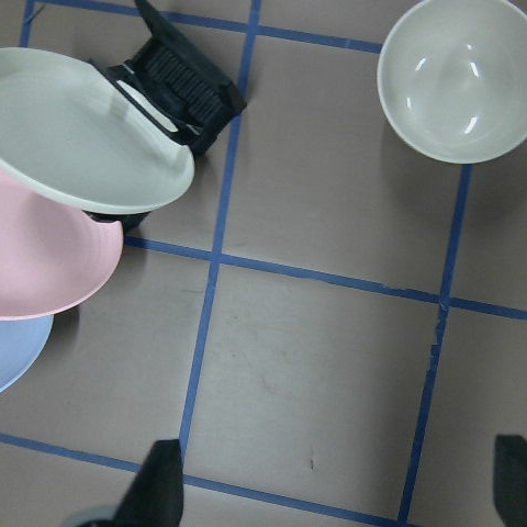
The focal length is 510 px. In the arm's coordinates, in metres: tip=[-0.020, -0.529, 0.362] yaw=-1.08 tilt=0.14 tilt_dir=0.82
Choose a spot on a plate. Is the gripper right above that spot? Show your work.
Plate: at (36, 109)
Spot straight below the gripper: (327, 327)
Error right in the picture ≈ -0.252 m
Error up in the picture ≈ 0.207 m
Picture right, in the arm's axes = (cos(yaw), sin(yaw)) = (cos(-1.08), sin(-1.08)) = (0.471, -0.882)
Picture up, in the arm's axes = (-sin(yaw), cos(yaw)) = (0.882, 0.471)
Move = error right × picture right + error up × picture up = -0.252 × (0.471, -0.882) + 0.207 × (0.882, 0.471) = (0.064, 0.320) m
New position = tip + move = (-0.020, -0.529) + (0.064, 0.320) = (0.044, -0.209) m
Distance to move = √(0.064² + 0.320²) = 0.326 m
Lined up (within 0.02 m)? 0.326 ≥ 0.02, so no
